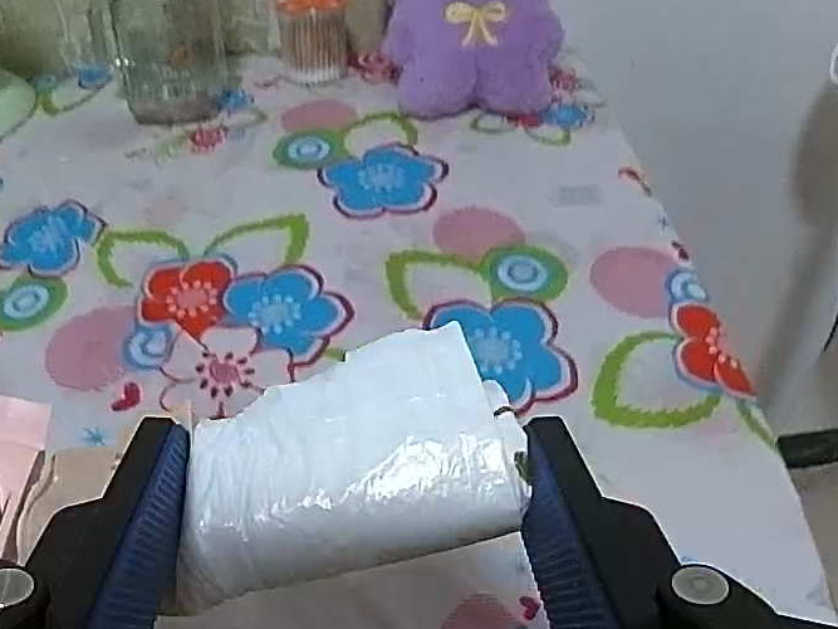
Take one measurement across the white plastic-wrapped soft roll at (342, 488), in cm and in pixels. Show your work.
Real span ≈ 3.1 cm
Edge pixels: (320, 373), (358, 570)
Span in the image = √((358 - 320)² + (570 - 373)²) = 201 px
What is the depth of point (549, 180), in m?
0.498
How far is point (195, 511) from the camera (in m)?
0.111
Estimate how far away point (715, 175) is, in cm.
77.8
